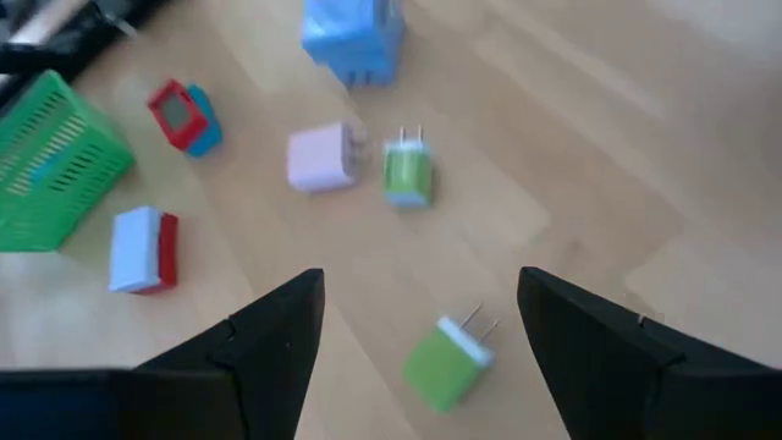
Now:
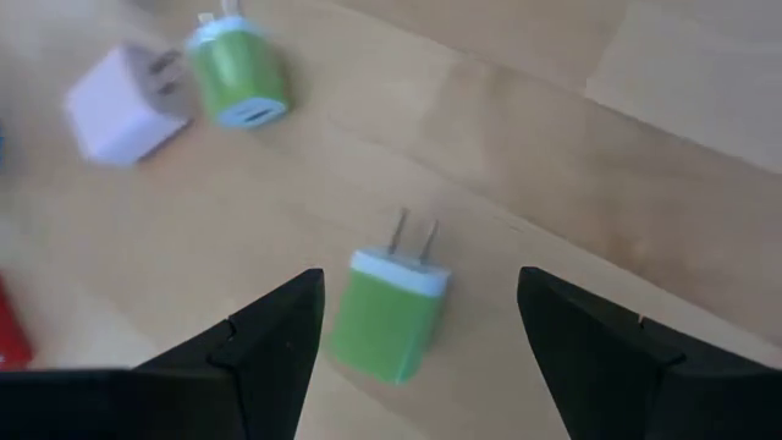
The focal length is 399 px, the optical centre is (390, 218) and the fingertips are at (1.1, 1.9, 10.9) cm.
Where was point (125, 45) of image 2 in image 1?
[343, 124]
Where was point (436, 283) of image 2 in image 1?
[485, 359]
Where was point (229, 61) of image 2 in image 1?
[407, 168]
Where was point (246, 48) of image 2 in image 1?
[421, 164]
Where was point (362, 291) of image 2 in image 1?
[439, 343]
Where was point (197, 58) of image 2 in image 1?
[386, 156]
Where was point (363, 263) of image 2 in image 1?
[445, 325]
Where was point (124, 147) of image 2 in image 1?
[311, 182]
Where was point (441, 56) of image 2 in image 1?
[540, 218]
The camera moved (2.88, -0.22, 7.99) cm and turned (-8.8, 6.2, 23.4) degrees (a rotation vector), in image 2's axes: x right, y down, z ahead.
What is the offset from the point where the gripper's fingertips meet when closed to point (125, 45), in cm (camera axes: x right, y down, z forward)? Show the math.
Same point in image 1: (343, 124)
Lens distortion: small
Corrected for the turn = (343, 124) rotated by (8.8, -6.2, -23.4) degrees = (247, 93)
Parallax in x = 247 - 125 = 122 px
Pixels from centre = 247 - 390 = -143 px
Depth = (focal length * move right - pixels from centre * move ahead) / parallax = (399 * 2.88 - (-143) * 7.99) / 122 = (1149.12 - (-1142.57)) / 122 = 2291.69 / 122 = 18.8 cm
Right of the camera: about -12.7 cm
Down from the camera: about -8.3 cm
Offset = (right, down, depth) - fingertips = (-12.7, -8.3, 18.8) - (1.1, 1.9, 10.9) = (-13.8, -10.2, 7.9) cm
Between the fingers? no
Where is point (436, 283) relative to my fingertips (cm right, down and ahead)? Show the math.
Same point in image 1: (485, 359)
Lens distortion: small
Corrected for the turn = (485, 359) rotated by (8.8, -6.2, -23.4) degrees = (472, 255)
Parallax in x = 472 - 436 = 36 px
Pixels from centre = 472 - 390 = 82 px
Depth = (focal length * move right - pixels from centre * move ahead) / parallax = (399 * 2.88 - 82 * 7.99) / 36 = (1149.12 - 655.18) / 36 = 493.94 / 36 = 13.7 cm
Right of the camera = (x - centre x) * depth / focal length = (436 - 390) * 13.7 / 399 = 1.6 cm
Down from the camera = (y - centre y) * depth / focal length = (283 - 218) * 13.7 / 399 = 2.2 cm
Offset = (right, down, depth) - fingertips = (1.6, 2.2, 13.7) - (1.1, 1.9, 10.9) = (0.5, 0.3, 2.8) cm
Between the fingers? no
